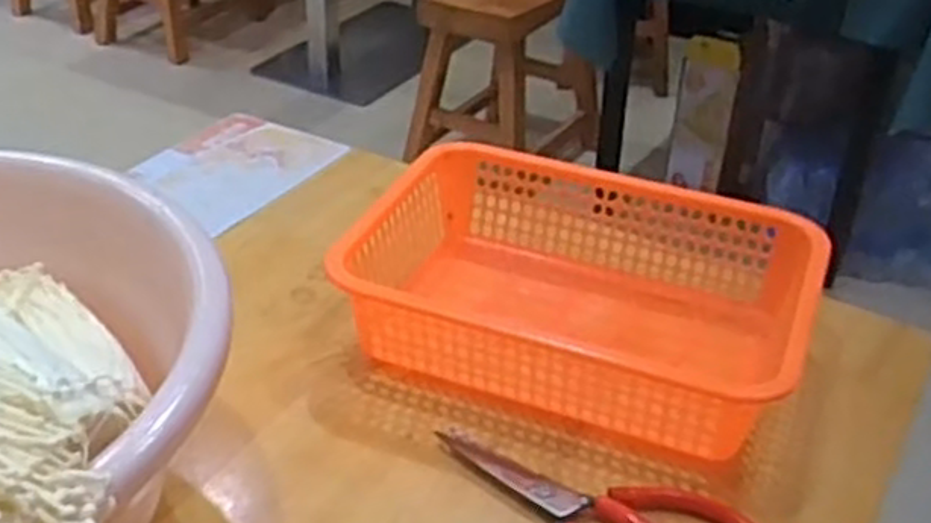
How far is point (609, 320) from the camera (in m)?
0.626
